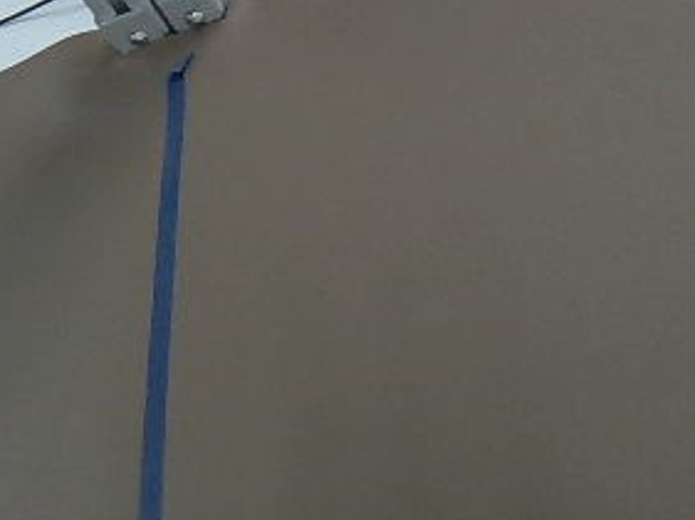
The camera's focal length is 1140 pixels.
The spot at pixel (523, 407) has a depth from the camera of 39.3 centimetres.
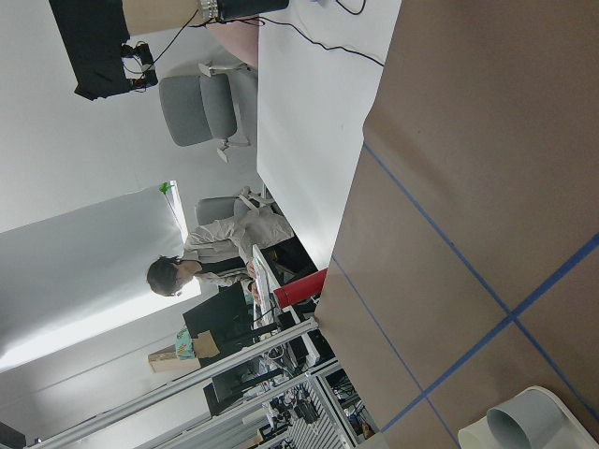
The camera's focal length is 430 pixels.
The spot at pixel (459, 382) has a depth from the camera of 81.9 centimetres.
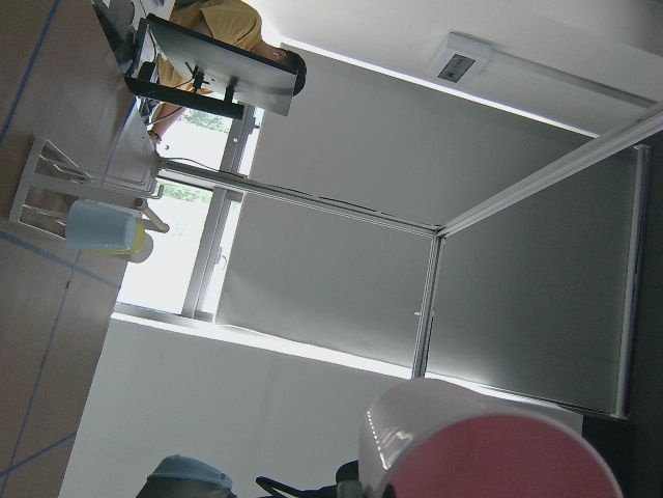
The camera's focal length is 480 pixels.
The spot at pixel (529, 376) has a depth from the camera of 284.4 centimetres.
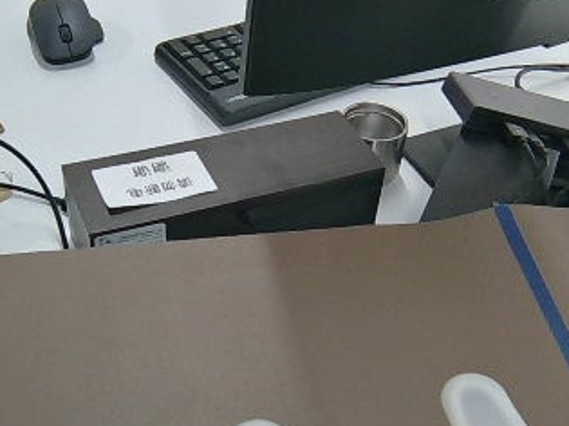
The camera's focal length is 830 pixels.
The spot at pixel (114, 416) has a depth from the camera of 40.5 centimetres.
